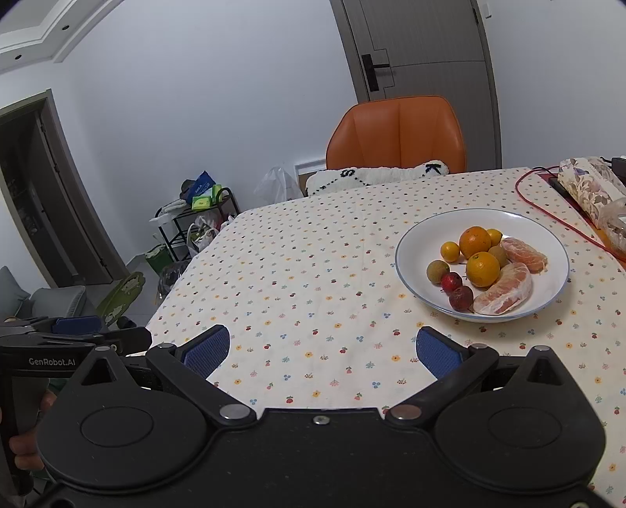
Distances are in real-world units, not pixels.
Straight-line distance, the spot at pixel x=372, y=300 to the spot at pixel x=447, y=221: 0.15 m.
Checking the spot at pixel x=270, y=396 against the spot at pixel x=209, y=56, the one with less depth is the spot at pixel x=270, y=396.
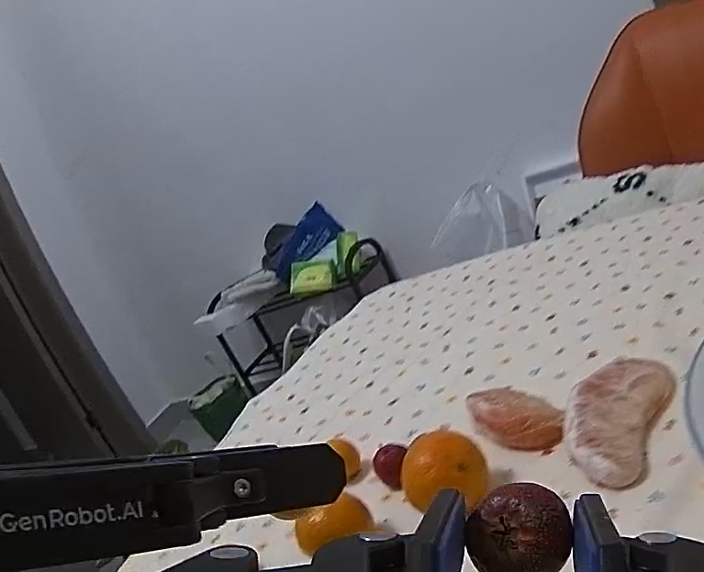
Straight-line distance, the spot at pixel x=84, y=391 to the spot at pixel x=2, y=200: 0.89 m.
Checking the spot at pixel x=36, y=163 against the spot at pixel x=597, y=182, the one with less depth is the spot at pixel x=597, y=182.
